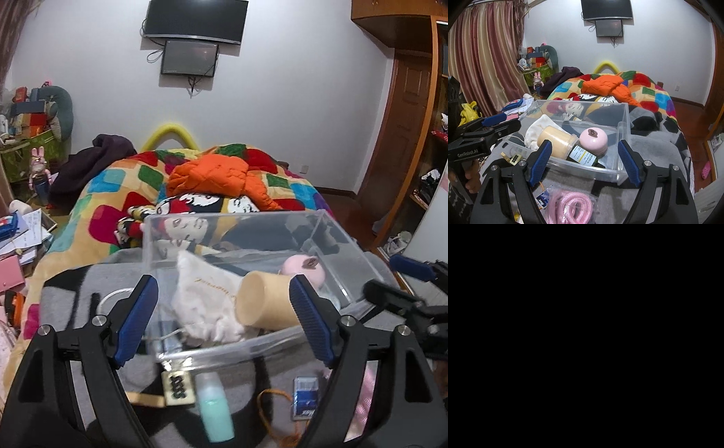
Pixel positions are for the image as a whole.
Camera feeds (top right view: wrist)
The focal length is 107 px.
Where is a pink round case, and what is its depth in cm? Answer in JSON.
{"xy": [594, 140], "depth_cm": 20.3}
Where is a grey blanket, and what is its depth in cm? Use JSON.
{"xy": [646, 146], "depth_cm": 20.8}
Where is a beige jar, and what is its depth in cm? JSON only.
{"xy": [558, 143], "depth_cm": 17.6}
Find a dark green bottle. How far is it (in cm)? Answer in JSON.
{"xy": [584, 155], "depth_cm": 17.3}
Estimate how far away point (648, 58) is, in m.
1.253
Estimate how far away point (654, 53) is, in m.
1.151
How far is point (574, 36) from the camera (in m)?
1.394
